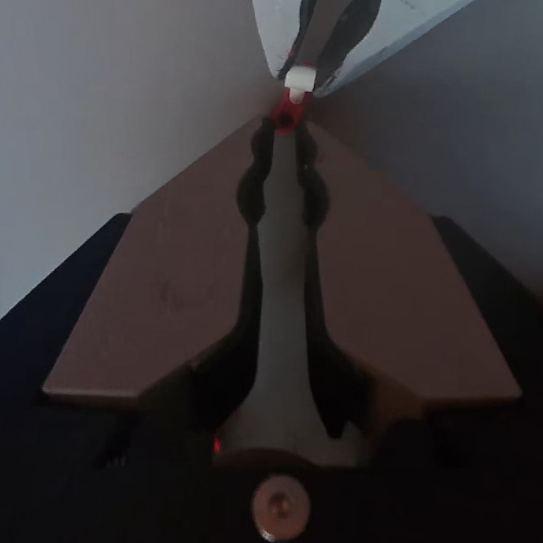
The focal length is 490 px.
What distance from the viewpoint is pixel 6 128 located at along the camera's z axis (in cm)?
13.9

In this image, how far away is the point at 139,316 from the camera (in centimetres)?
7.9

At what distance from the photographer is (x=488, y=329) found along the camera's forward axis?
76 mm

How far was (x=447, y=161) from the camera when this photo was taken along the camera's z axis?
0.156 metres

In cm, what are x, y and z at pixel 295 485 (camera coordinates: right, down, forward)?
(0.3, 2.2, 5.8)

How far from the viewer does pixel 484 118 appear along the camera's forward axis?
155 millimetres

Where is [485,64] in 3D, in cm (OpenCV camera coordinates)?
(7.3, -7.2, 15.2)

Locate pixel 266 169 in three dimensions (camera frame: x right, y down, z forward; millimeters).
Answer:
(-1, -27, 120)

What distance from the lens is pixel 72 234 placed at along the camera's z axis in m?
0.146

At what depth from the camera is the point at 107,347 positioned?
2.95 inches

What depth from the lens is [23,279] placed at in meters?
0.146

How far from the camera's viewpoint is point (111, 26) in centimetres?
13.7
